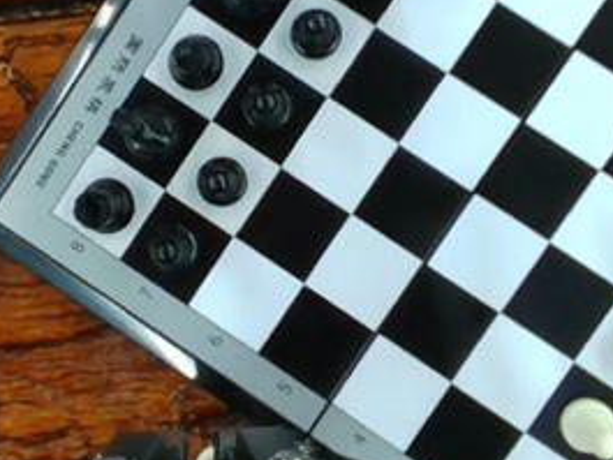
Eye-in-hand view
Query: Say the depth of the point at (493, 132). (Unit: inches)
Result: 11.0 inches
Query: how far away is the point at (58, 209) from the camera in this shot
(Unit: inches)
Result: 11.0 inches
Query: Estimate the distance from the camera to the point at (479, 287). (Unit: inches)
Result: 11.1 inches
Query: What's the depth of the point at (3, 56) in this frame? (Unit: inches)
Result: 11.5 inches
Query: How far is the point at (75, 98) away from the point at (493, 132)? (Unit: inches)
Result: 4.4 inches
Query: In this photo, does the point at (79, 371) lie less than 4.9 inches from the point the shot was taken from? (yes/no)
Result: no
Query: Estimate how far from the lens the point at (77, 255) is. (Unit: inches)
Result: 11.0 inches
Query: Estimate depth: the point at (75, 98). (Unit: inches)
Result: 10.9 inches
